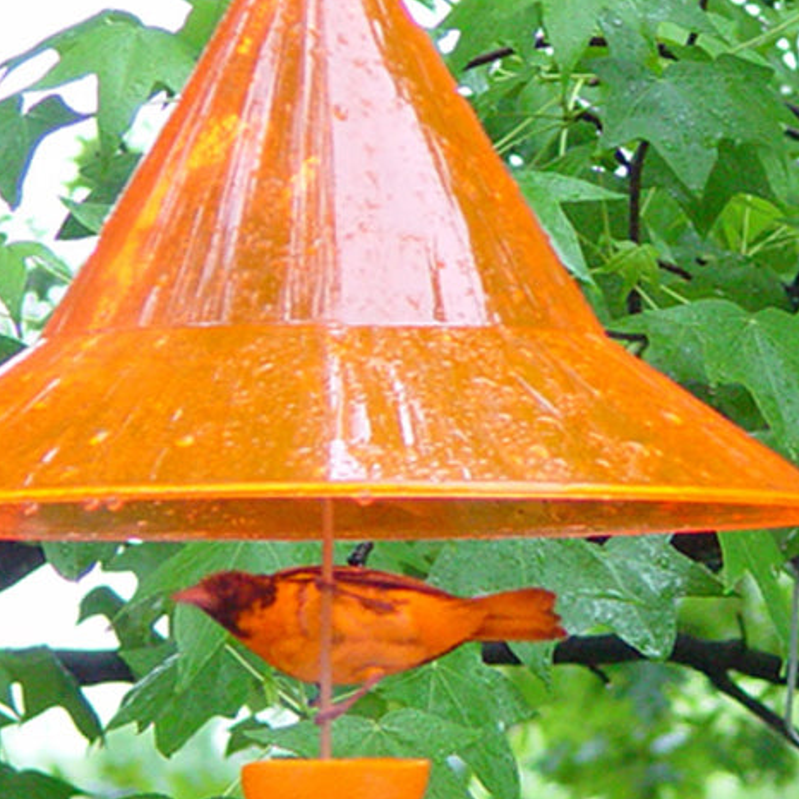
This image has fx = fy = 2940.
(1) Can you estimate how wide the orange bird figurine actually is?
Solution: ~0.056m
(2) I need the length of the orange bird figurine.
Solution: ~0.152m
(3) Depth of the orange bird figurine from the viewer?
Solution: ~1.148m
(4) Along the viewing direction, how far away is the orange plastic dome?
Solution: ~1.021m
